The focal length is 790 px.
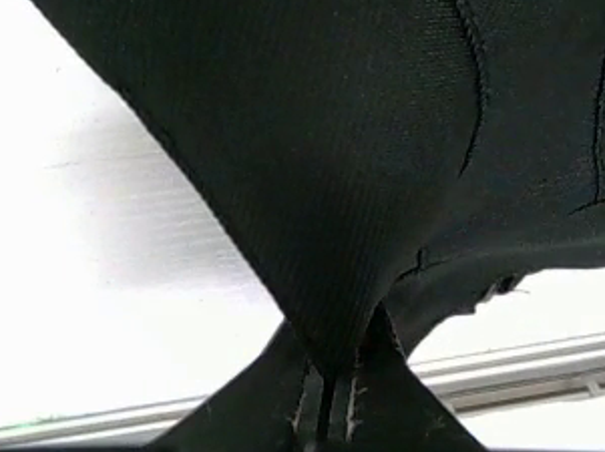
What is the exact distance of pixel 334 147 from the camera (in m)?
0.153

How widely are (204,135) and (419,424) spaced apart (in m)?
0.084

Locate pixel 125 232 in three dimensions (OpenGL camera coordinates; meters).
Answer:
(-0.043, -0.002, -0.201)

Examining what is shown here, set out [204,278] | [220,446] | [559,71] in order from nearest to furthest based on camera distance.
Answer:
[220,446] < [559,71] < [204,278]

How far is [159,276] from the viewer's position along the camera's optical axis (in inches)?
8.30

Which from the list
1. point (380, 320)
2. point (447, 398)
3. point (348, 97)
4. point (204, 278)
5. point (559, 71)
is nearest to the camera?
point (380, 320)

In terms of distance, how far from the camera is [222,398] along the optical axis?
96 millimetres

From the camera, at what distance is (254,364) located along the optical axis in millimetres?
108

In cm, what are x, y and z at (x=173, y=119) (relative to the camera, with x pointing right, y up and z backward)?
(-2.4, 2.1, -15.5)

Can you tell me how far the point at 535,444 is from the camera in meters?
0.279

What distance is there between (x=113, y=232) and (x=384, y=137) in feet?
0.254

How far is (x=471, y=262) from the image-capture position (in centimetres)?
21.2

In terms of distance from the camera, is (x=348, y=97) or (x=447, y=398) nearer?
(x=348, y=97)

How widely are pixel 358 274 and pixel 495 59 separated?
0.068m

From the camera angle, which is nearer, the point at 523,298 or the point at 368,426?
the point at 368,426

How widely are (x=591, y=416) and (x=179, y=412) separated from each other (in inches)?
5.73

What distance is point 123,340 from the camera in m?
0.224

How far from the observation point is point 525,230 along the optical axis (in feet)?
0.686

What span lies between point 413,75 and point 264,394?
0.298 feet

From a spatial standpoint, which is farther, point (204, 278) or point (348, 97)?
point (204, 278)

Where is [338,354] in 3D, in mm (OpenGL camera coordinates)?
(5, -18, -111)

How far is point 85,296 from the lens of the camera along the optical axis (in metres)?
0.212
